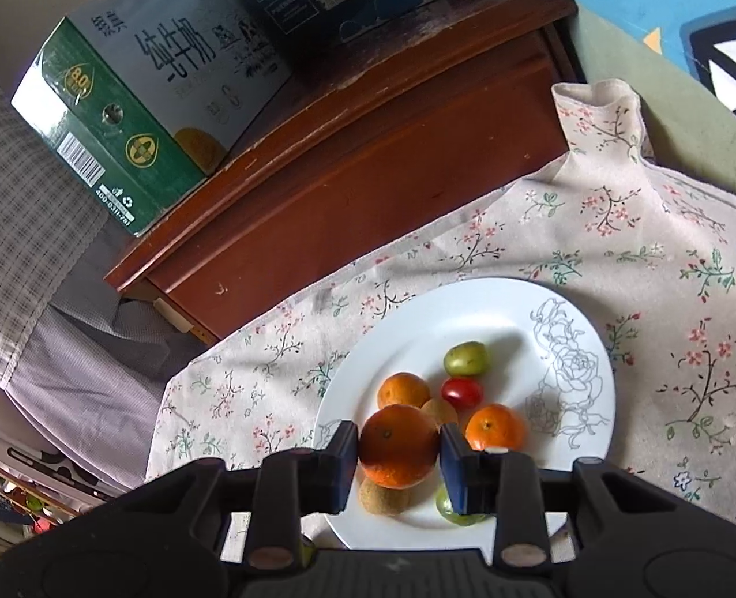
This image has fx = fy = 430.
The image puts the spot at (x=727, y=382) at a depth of 17 cm.
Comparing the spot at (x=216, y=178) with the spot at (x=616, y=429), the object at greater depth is the spot at (x=216, y=178).
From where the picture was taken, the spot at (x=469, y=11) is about 26 cm away.
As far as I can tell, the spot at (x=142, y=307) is 61 cm from the camera.
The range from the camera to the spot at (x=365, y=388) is 31 cm.
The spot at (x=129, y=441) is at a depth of 63 cm.
